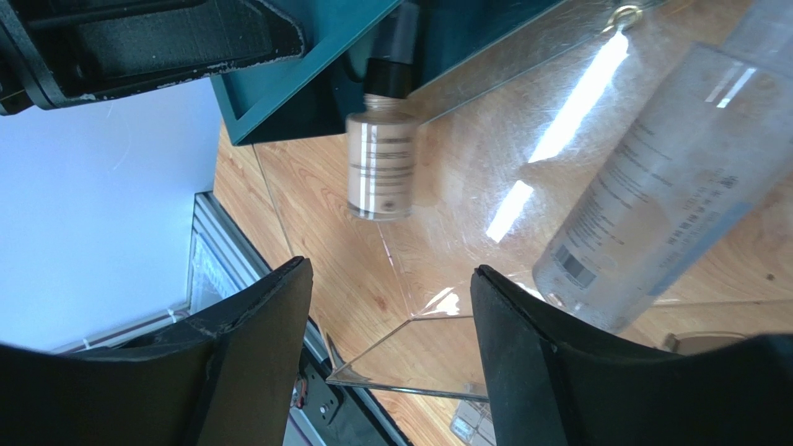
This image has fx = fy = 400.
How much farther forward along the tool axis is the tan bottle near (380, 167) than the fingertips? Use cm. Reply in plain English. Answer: 8.3 centimetres.
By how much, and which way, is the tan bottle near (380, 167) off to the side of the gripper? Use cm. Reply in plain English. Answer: My estimate is 0.6 centimetres left.
